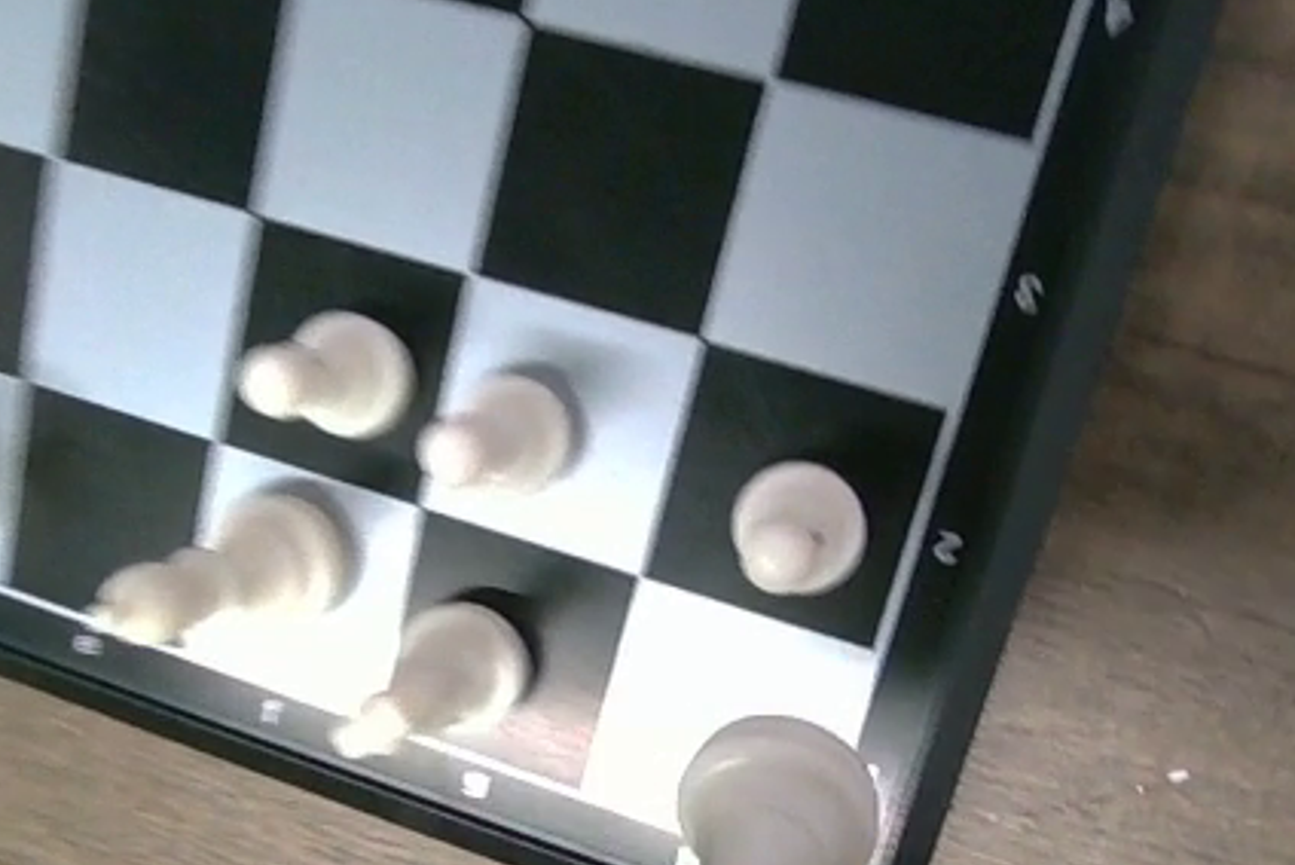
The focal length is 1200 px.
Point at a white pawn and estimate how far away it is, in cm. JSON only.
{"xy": [340, 374], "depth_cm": 15.0}
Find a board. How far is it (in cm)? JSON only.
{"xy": [768, 129], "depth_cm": 14.3}
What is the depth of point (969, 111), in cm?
13.8
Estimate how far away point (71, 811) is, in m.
0.205
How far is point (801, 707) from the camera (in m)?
0.155
